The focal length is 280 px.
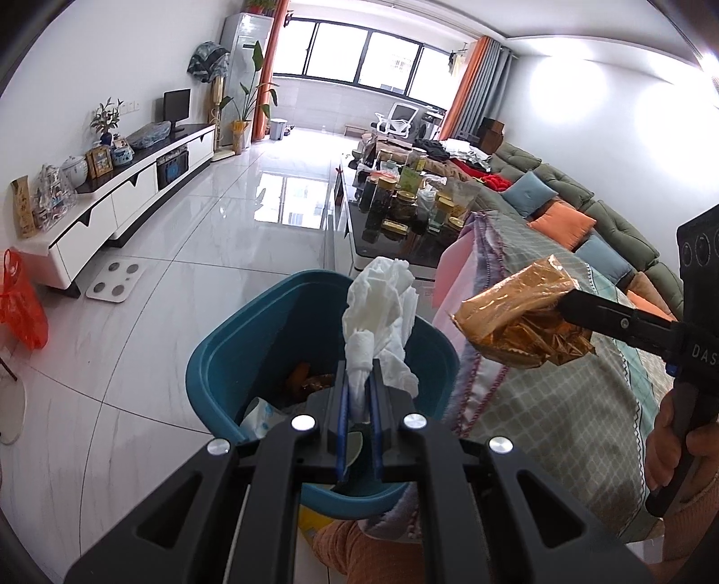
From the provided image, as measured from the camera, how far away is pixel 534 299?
0.130 m

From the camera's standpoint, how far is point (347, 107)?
12.183 ft

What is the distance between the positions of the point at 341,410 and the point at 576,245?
2.017 meters

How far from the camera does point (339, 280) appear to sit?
0.936ft

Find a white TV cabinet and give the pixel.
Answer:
[117,198]

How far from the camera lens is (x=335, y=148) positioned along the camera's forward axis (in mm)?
3333

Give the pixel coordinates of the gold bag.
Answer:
(517, 324)

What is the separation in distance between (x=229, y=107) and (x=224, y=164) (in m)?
0.712

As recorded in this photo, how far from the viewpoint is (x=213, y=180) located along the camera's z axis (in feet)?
6.235

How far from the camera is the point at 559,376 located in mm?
166

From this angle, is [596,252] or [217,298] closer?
[217,298]

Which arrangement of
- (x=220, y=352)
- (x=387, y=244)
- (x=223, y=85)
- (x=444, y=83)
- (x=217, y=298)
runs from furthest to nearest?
(x=444, y=83) > (x=223, y=85) > (x=217, y=298) > (x=387, y=244) > (x=220, y=352)

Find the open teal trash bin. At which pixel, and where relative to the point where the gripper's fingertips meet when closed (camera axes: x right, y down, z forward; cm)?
(225,351), offset (-11.2, 0.9, 7.8)

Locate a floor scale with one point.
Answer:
(115, 288)

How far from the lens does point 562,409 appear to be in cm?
14.4

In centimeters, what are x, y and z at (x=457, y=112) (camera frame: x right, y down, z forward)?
(126.3, -242.5, 282.9)

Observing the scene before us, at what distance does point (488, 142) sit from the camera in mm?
2761

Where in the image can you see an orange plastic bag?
(20,310)

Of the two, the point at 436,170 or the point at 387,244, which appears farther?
the point at 436,170

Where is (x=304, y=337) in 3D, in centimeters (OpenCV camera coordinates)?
(-6.6, 4.5, 31.8)

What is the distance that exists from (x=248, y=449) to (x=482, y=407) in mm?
127

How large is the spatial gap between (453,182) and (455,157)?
1.808 metres

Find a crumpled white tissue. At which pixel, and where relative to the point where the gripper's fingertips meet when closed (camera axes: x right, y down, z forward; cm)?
[382, 310], offset (1.1, -2.9, 0.1)
